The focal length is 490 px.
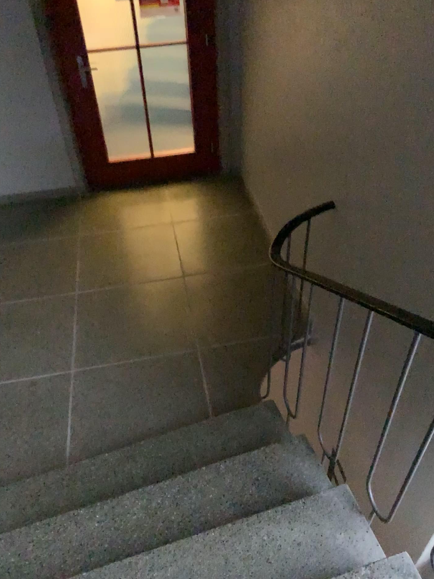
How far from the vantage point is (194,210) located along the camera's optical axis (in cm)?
400

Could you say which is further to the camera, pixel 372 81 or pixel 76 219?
pixel 76 219

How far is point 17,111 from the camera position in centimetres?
373

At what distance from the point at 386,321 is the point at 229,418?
91 centimetres

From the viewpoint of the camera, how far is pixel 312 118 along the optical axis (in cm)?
230

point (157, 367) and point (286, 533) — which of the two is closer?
point (286, 533)

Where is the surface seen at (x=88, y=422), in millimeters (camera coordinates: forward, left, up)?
(2546, 661, -686)

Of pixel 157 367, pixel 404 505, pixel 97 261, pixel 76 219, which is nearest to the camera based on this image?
pixel 404 505

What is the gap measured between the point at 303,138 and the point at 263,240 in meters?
1.11

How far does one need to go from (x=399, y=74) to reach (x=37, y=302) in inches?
100.0

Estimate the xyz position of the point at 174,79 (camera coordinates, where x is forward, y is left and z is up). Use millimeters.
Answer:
(3852, 339, 1655)

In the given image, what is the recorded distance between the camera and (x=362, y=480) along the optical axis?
2.37m

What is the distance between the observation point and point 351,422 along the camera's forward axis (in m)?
2.40

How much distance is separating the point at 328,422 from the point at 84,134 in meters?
2.89

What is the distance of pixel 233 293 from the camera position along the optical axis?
3235 millimetres

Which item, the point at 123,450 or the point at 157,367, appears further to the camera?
the point at 157,367

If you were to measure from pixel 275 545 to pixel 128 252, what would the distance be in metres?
2.44

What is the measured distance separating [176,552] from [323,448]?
1.43 metres

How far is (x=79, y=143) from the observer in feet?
13.2

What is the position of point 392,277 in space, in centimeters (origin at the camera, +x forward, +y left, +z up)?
(183, -65, 4)

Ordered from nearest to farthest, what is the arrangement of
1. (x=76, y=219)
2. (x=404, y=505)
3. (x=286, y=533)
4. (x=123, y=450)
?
(x=286, y=533)
(x=404, y=505)
(x=123, y=450)
(x=76, y=219)

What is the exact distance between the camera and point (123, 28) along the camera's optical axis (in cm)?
358

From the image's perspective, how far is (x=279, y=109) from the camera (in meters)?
2.76
